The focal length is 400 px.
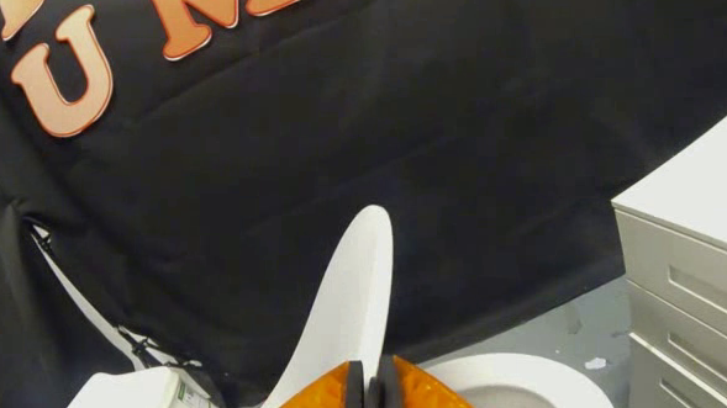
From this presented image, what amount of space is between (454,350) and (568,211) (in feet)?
2.24

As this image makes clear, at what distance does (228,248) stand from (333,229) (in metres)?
0.33

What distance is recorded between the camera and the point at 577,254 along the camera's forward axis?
4.180ft

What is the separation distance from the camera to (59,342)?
0.97 metres

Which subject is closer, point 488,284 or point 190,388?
point 190,388

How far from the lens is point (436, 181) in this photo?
3.684 ft

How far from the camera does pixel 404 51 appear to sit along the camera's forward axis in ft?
3.18

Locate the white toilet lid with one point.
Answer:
(352, 297)

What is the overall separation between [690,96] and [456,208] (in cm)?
104.6

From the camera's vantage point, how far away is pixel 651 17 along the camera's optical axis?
0.90 meters

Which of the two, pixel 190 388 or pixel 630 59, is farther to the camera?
pixel 630 59

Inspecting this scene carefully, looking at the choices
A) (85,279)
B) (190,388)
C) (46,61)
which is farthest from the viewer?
(85,279)

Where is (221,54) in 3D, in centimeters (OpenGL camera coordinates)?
(-37.7, 45.0, -93.5)

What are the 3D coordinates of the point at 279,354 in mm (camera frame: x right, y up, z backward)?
(-313, -645, -1364)

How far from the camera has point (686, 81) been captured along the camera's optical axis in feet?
3.29

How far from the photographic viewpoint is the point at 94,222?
3.613 feet

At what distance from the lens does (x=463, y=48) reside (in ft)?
3.20

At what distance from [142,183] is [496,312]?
1.27 metres
